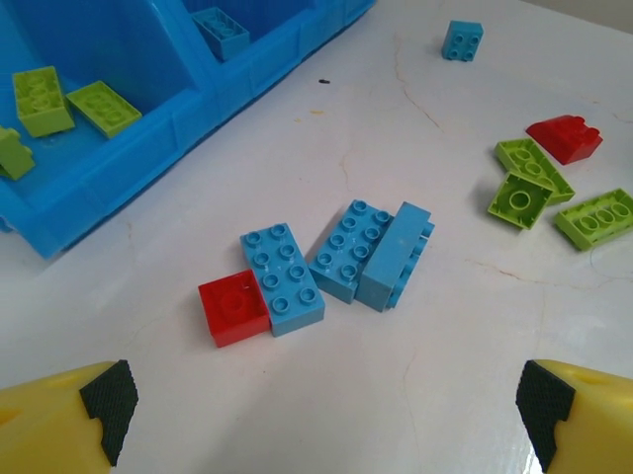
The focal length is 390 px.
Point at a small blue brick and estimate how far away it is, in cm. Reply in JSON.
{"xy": [462, 40], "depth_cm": 39.5}
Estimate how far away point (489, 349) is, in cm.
22.6
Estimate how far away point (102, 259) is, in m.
0.248
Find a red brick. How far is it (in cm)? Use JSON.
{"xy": [233, 308], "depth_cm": 21.0}
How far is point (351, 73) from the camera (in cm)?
38.8
